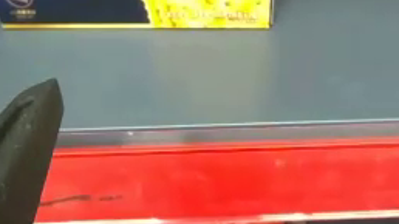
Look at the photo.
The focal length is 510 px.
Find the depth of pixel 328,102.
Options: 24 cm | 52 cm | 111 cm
24 cm
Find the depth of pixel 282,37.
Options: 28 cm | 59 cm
28 cm
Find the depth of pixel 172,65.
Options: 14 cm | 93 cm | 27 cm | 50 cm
27 cm
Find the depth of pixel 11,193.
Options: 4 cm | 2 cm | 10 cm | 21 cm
10 cm
